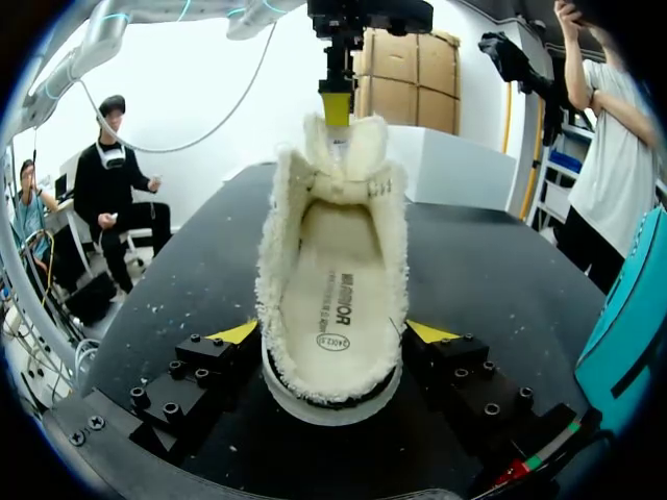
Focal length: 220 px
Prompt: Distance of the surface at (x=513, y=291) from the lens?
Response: 0.175 m

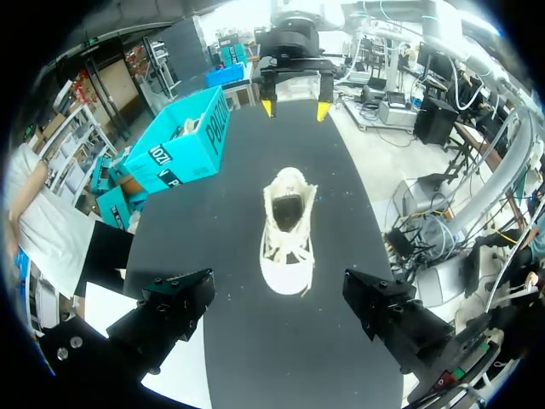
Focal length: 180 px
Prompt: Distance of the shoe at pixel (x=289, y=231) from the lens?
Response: 0.300 m

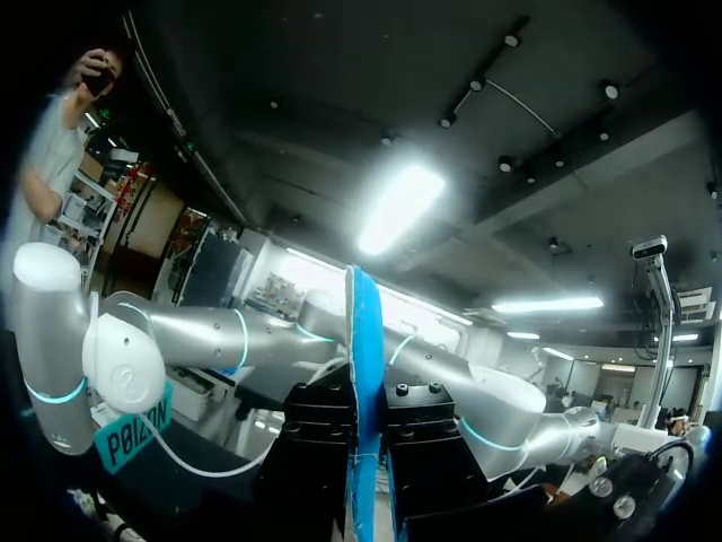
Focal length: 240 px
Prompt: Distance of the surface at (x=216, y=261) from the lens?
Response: 1.521 m

